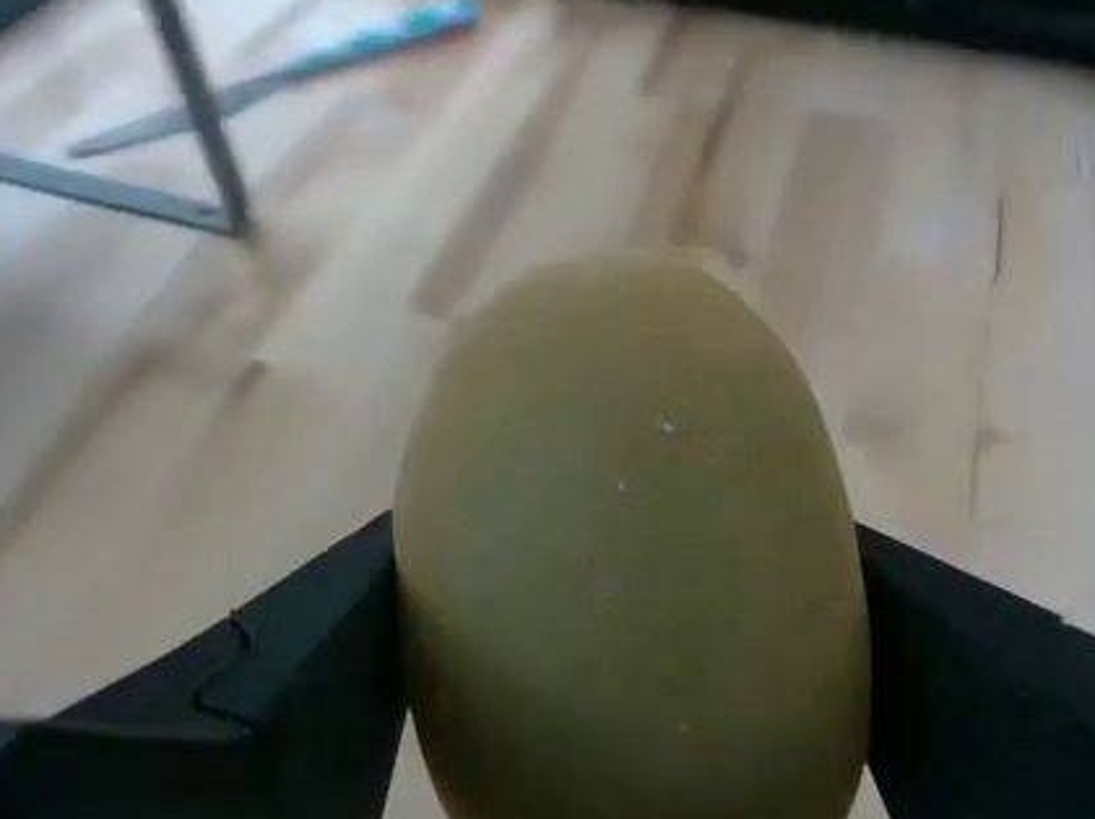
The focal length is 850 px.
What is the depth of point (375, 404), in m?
0.308
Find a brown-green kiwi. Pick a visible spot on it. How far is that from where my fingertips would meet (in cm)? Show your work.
Where the fingertips would meet: at (621, 550), depth ≈ 11.0 cm
Brown-green kiwi: at (628, 552), depth ≈ 7.6 cm
Forward = object depth - fingertip depth = 7.6 - 11.0 = -3.4 cm
Right of the fingertips ≈ -0.2 cm
Down from the fingertips ≈ -0.6 cm
Total distance = √(forward² + right² + down²) = √((-3.4)² + (-0.2)² + (-0.6)²) = 3.5 cm
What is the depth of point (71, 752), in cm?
3.9
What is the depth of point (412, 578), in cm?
8.6
